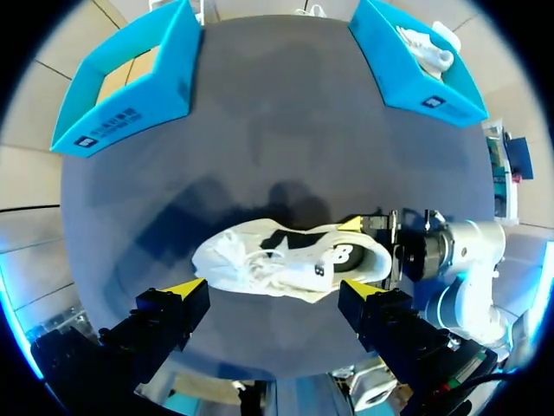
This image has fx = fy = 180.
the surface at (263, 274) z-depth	0.224 m
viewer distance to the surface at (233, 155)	0.296 m
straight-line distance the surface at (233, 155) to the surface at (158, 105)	0.167 m
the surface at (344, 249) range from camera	0.269 m
